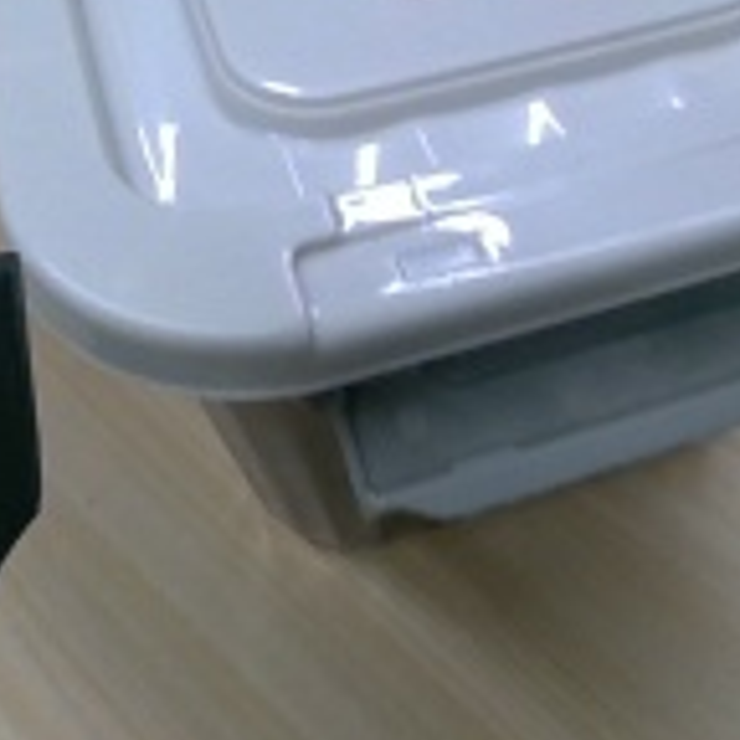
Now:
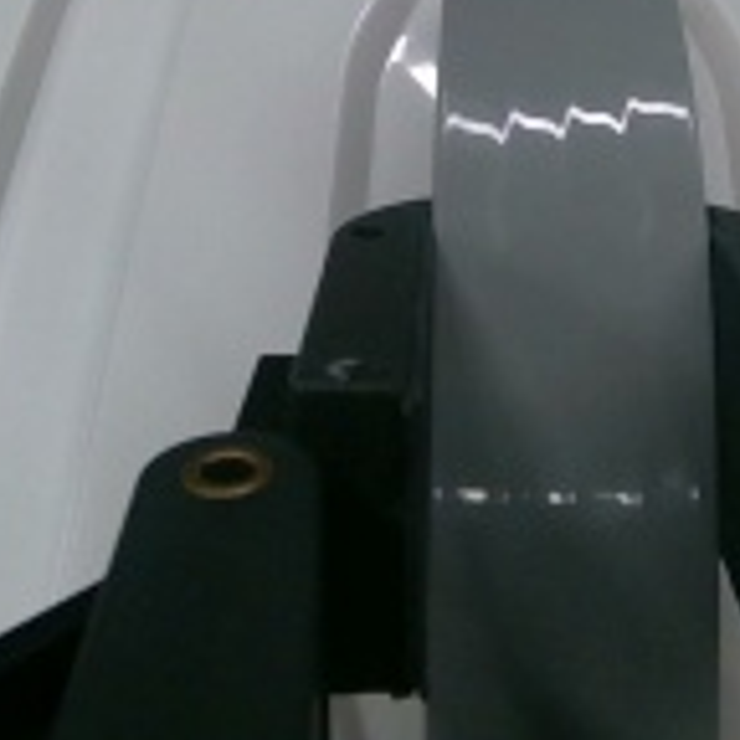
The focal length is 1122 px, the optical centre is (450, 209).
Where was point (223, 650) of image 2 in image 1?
on the gripper
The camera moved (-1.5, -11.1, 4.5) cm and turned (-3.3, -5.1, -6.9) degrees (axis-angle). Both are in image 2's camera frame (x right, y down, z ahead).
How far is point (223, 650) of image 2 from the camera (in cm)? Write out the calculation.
In image 1: it moves with the camera, so can't triangulate
Depth by eye ≈ 5.5 cm
